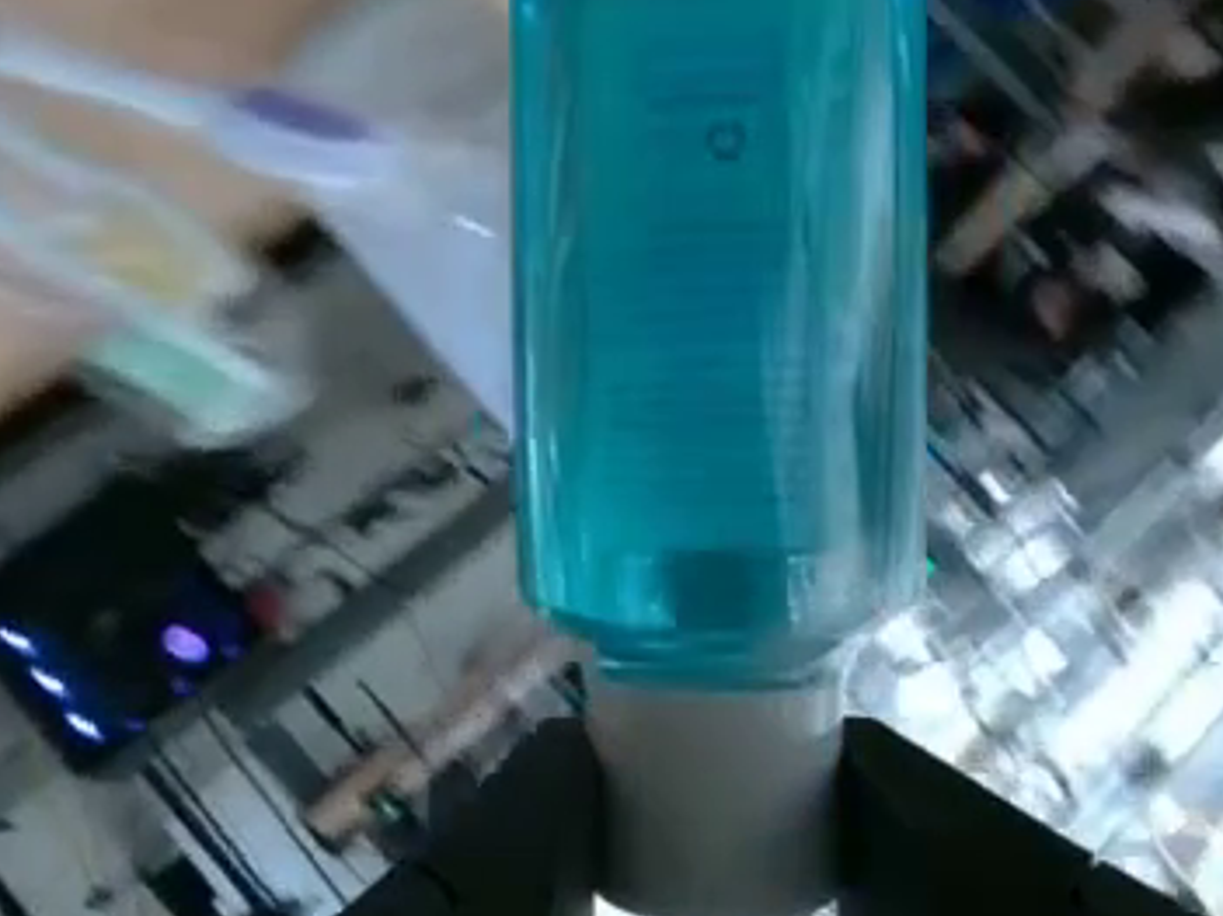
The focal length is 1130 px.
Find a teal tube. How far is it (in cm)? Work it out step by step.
Pixel: (716, 287)
Opposite edges: (513, 313), (925, 313)
Size in pixels = 925 - 513 = 412 px
Real size ≈ 3.2 cm
Distance = focal length * real size / size in pixels = 1130 * 3.2 / 412 = 8.8 cm
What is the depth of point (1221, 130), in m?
0.26
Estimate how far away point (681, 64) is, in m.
0.08
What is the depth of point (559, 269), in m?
0.08
